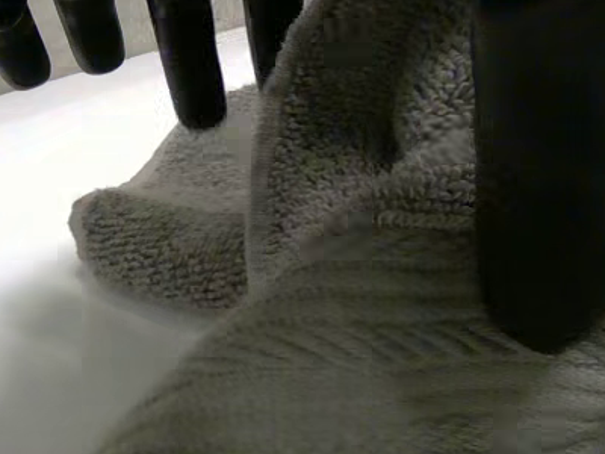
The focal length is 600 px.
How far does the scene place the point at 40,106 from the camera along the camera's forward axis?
52.8 centimetres

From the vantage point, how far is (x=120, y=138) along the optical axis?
0.406m

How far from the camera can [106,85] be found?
0.584 m

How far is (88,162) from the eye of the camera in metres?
0.364

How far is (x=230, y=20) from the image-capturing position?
83.0 centimetres

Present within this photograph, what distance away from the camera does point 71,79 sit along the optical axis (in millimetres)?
630
